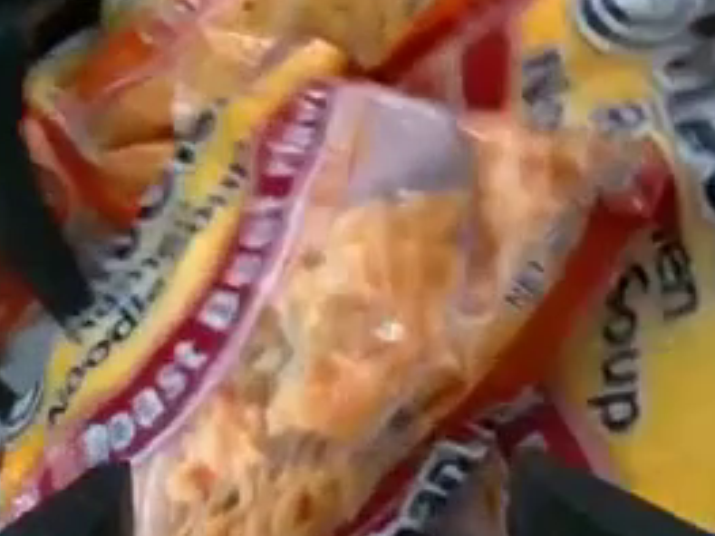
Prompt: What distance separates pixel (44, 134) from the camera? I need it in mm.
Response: ~232 mm

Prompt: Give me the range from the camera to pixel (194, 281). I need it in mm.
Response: ~156 mm

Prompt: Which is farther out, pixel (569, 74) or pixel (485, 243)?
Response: pixel (569, 74)

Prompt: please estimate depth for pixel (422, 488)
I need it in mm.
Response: ~131 mm

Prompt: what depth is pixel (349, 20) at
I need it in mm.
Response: ~236 mm

